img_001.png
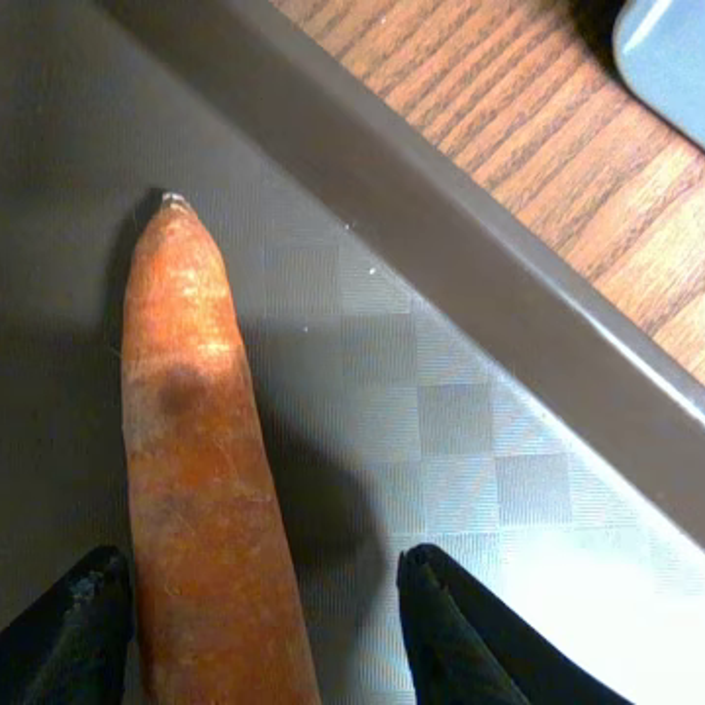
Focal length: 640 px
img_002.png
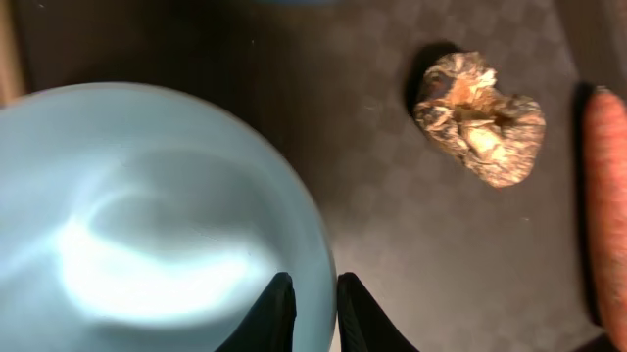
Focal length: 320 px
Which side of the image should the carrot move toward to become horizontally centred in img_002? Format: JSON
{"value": "left"}
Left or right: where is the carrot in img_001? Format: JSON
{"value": "left"}
